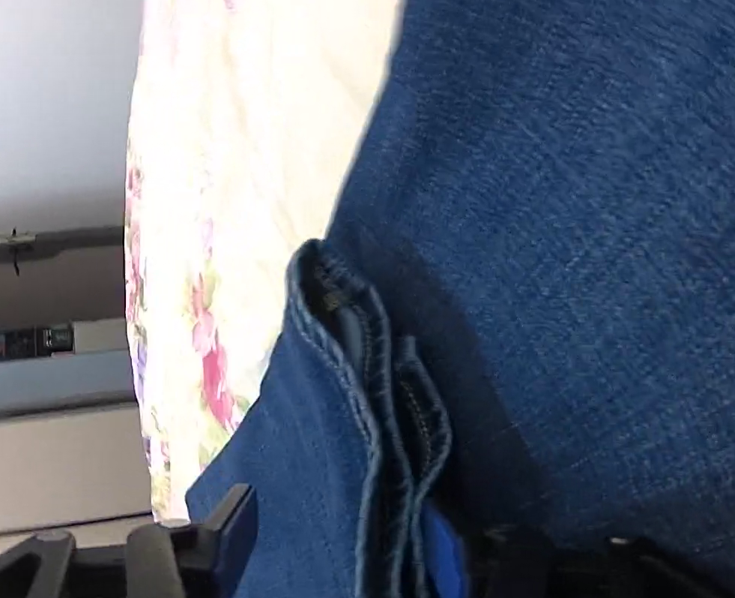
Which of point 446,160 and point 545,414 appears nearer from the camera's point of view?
point 545,414

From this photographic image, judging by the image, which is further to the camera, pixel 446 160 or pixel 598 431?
pixel 446 160

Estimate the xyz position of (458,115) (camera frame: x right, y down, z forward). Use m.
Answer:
(0.021, -0.044, 0.127)

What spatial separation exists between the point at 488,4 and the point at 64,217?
2657 mm

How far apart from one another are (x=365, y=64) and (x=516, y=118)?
0.283 feet

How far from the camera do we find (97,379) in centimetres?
402.0

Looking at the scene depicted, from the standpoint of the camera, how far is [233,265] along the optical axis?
1.099 ft

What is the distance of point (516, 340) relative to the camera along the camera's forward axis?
0.11 metres

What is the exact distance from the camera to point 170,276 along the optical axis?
54.6cm

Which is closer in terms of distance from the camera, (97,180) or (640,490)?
(640,490)

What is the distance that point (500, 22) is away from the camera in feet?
0.36

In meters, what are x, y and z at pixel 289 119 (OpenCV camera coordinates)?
(-0.034, -0.082, 0.246)

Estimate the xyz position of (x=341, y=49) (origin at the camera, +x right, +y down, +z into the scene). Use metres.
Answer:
(-0.008, -0.092, 0.194)

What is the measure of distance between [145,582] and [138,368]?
974 millimetres

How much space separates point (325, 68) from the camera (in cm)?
20.6

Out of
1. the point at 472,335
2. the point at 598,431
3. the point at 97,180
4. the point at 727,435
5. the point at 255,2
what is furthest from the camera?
the point at 97,180

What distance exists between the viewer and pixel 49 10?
152.1 centimetres

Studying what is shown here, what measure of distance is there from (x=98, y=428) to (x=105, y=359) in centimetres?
261.8

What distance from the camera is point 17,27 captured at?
1.51 metres

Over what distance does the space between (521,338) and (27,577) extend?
100mm

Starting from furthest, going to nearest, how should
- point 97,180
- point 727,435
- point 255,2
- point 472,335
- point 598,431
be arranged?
1. point 97,180
2. point 255,2
3. point 472,335
4. point 598,431
5. point 727,435

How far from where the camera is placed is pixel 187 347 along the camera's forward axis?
1.602ft

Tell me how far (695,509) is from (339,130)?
17.1 cm
